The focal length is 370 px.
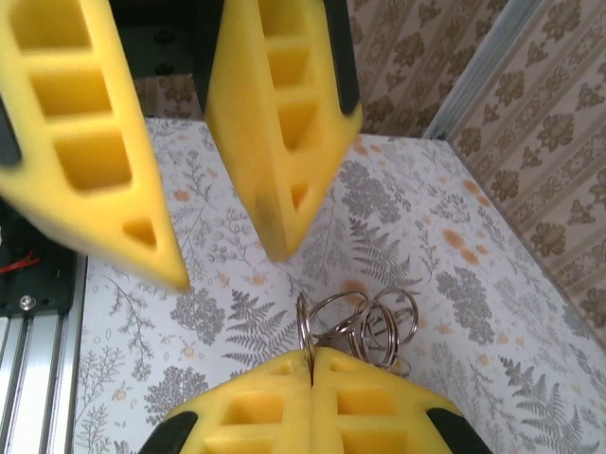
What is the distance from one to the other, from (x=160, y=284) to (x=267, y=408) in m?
0.03

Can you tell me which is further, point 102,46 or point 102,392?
point 102,392

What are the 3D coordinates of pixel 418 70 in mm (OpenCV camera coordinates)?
(234, -326, 766)

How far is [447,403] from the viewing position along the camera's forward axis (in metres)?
0.07

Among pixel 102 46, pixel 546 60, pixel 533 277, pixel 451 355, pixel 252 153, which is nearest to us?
pixel 102 46

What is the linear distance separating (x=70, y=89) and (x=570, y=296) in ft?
2.58

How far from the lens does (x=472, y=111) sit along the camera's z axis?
83.1 cm

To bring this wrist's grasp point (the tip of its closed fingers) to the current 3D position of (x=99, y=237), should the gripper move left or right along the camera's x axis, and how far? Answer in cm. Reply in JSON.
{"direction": "left", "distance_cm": 3.7}

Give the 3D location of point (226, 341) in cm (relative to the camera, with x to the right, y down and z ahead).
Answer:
(-8.7, 12.7, 40.7)

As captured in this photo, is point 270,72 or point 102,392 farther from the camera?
point 102,392

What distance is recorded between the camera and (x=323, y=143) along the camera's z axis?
8.4 cm

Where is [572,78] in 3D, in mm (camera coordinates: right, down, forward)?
(463, -258, 634)

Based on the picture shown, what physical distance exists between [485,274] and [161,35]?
607 millimetres

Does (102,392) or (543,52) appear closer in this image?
(102,392)

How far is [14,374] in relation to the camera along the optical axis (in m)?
0.33

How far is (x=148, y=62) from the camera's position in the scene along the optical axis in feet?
0.38

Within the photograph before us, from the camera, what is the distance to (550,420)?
46.0cm

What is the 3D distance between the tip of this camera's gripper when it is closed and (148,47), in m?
0.10

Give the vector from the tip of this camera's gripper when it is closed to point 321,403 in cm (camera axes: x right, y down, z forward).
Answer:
(0.2, -0.4, -2.8)

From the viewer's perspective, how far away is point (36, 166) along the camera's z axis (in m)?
0.06

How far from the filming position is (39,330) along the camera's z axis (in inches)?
14.17

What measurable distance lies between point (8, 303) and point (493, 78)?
2.950 ft

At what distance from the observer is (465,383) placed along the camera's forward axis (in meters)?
0.46

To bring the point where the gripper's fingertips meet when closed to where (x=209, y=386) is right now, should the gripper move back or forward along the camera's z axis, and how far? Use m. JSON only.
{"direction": "forward", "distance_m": 0.279}

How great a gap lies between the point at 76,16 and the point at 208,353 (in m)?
0.38

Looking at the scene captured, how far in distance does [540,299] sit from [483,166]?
13.00 inches

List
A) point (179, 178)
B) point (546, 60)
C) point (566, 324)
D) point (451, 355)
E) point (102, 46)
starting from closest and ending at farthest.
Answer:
point (102, 46) → point (451, 355) → point (179, 178) → point (566, 324) → point (546, 60)
